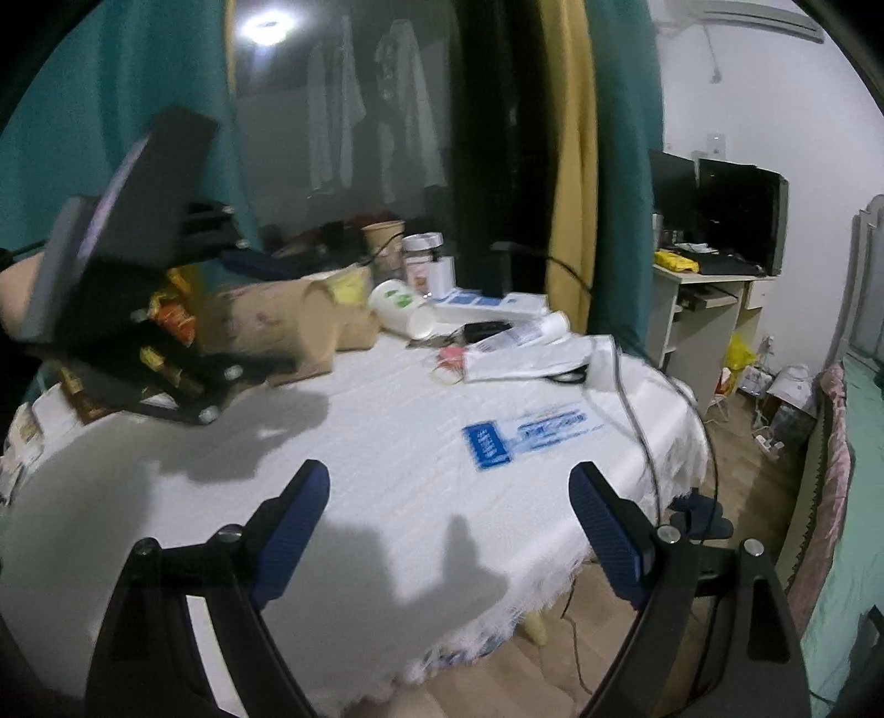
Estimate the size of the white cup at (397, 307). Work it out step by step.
Physical size ≈ 10.4 cm
Endpoints: (375, 288), (430, 335)
Apparent size = √((430 - 375)² + (335 - 288)²) = 72 px
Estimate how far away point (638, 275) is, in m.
0.77
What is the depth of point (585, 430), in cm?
27.7
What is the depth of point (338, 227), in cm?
95.0
